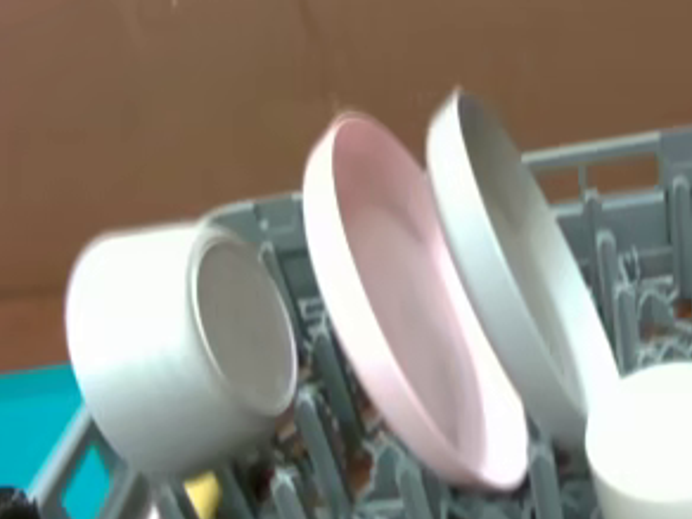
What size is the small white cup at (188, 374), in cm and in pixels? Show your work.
True size: about 10.2 cm
Endpoints: (152, 227), (211, 464)
Apparent size = sqrt((211 - 152)^2 + (464 - 227)^2) = 244 px
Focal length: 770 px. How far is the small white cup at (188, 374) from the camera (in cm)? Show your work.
Distance = focal length * true size / apparent size = 770 * 10.2 / 244 = 32.2 cm
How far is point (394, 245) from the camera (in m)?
0.345
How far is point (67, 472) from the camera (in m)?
0.337
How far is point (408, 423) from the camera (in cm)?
27.7
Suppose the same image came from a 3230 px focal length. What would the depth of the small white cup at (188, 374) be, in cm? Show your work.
Distance = focal length * true size / apparent size = 3230 * 10.2 / 244 = 135.0 cm
